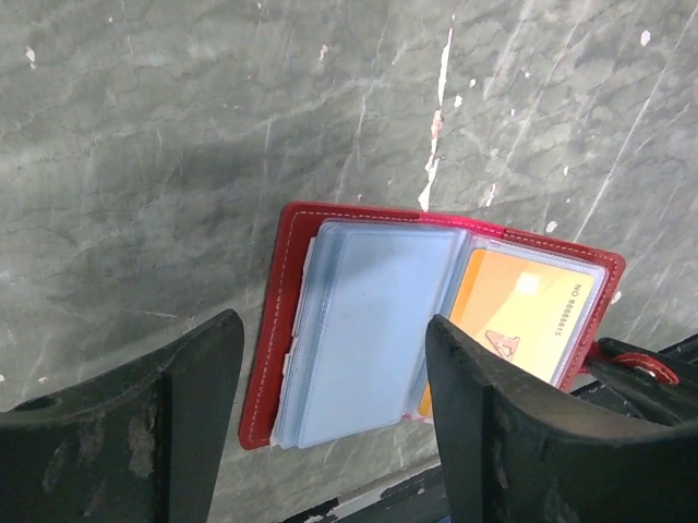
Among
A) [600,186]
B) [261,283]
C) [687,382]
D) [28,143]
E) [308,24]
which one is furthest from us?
[600,186]

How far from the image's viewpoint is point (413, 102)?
0.546ft

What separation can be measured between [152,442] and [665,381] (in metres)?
0.203

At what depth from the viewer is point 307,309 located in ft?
0.563

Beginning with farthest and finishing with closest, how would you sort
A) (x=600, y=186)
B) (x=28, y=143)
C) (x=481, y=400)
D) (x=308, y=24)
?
(x=600, y=186)
(x=308, y=24)
(x=28, y=143)
(x=481, y=400)

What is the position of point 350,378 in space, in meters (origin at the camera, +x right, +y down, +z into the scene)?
(0.001, 0.048, 0.191)

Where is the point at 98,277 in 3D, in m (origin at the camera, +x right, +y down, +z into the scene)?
(-0.073, 0.005, 0.137)

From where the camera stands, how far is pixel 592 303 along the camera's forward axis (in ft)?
0.659

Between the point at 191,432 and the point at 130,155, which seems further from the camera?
the point at 130,155

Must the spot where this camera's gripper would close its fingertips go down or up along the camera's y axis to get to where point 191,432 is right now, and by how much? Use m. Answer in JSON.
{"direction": "down", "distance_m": 0.019}

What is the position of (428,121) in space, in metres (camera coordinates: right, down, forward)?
(0.029, -0.052, 0.173)

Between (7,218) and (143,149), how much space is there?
0.124ft

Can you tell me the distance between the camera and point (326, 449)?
8.66 inches

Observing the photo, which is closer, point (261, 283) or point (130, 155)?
point (130, 155)

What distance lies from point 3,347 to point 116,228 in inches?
1.80

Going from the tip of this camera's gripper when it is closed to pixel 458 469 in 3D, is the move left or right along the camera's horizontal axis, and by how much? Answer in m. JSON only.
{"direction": "right", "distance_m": 0.030}

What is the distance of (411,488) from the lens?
0.894 ft

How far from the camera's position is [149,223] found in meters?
0.138

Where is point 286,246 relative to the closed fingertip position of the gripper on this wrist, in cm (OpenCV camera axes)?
(-1.6, -2.3, 1.3)

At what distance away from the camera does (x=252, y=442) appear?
192 mm

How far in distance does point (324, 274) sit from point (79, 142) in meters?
0.084

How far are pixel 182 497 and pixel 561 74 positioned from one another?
0.670 ft

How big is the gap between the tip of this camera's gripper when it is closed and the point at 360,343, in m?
0.041

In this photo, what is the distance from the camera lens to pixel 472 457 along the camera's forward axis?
3.64 inches

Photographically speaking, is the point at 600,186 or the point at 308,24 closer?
the point at 308,24

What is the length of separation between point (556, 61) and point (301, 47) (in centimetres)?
11.5

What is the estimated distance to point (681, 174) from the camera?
28.1 cm
